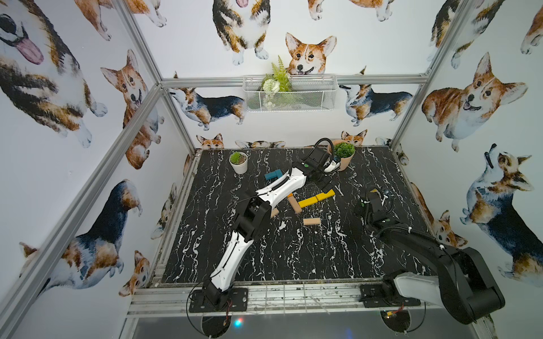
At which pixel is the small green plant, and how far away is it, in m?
(235, 156), 1.053 m
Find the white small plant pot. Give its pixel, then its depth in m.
(239, 161), 1.067 m
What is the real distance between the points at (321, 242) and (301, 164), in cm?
37.7
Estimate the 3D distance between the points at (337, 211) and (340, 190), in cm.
12.1
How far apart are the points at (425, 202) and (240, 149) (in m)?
1.019
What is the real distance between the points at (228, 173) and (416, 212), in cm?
93.8
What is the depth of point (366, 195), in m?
0.699
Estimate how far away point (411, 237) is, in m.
0.564
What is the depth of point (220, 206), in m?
1.004
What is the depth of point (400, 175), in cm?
111.8
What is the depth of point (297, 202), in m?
1.000
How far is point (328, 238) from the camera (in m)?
0.901
